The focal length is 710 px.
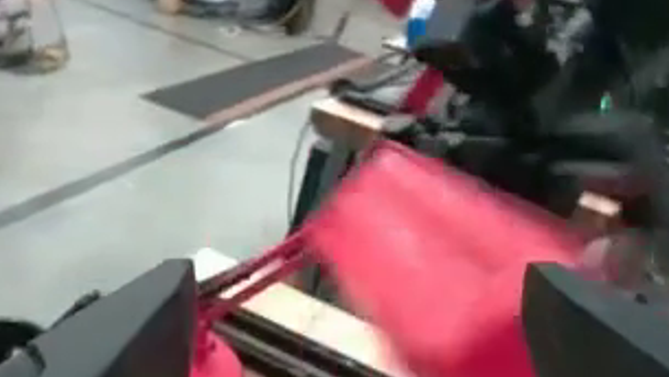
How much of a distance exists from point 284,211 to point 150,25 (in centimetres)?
302.6

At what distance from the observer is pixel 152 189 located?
121.85 inches

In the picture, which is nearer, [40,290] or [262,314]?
[262,314]

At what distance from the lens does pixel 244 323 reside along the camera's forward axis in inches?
33.00

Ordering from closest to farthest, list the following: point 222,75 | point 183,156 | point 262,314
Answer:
1. point 262,314
2. point 183,156
3. point 222,75

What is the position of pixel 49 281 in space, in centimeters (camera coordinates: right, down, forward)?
(-93.7, 30.5, 229.7)

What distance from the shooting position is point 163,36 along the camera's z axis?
539.9cm

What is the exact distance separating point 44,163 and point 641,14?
3.084 m

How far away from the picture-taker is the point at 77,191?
2916mm

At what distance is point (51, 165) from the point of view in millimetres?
3059

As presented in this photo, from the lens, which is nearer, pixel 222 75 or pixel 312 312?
pixel 312 312

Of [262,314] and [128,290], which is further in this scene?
[262,314]

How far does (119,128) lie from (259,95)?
126.1cm

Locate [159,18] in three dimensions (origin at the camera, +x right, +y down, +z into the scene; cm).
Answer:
(-146.4, -141.4, 581.5)

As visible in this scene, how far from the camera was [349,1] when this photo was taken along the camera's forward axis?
6456mm

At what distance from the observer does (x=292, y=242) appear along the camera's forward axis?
67.2cm

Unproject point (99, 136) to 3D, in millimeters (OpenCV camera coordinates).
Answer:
(-1159, -255, 3448)

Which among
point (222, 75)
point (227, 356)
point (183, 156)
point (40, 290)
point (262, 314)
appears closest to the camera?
point (227, 356)

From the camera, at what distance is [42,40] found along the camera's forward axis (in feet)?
14.481

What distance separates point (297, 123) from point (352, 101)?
234.1 centimetres

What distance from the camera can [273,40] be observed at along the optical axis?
5928 millimetres

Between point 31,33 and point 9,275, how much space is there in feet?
8.210

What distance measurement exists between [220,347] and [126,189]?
240.9 cm
